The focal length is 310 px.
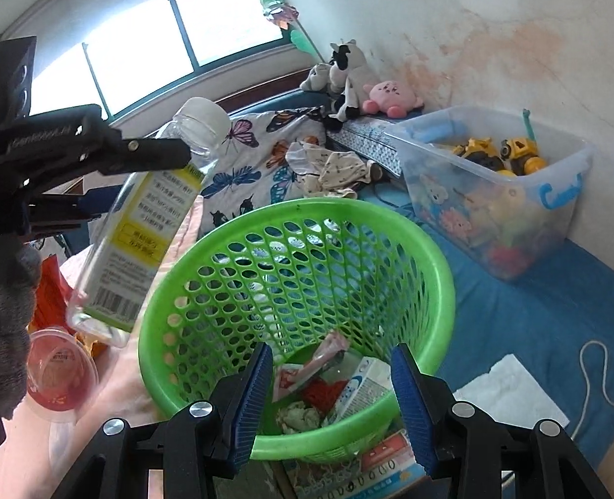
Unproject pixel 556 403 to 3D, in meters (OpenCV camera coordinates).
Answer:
(0.377, 0.228, 0.301)

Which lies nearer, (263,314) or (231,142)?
(263,314)

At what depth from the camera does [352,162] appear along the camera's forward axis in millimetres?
1019

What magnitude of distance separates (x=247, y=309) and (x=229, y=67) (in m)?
1.87

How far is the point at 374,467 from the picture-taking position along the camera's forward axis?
30.4cm

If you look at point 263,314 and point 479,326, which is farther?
point 479,326

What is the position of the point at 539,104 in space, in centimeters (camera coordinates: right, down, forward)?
(52.3, -35.3, 49.2)

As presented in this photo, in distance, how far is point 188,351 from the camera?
0.27m

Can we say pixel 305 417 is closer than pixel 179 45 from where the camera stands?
Yes

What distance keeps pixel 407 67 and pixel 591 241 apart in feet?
2.72

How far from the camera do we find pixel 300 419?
333 mm

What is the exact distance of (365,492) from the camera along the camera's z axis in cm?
27.9

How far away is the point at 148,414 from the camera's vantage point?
0.18 meters

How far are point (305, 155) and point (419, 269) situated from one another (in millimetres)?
924

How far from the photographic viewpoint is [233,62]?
5.533 feet

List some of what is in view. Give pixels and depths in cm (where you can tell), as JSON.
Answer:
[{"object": "clear bin", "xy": [492, 192]}, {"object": "small carton", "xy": [361, 390], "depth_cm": 29.5}, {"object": "pink blanket", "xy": [91, 426], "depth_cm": 18.8}, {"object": "red cup", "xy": [59, 375]}]

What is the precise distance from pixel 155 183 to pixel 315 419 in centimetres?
31.9

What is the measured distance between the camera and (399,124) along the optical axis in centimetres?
70.9
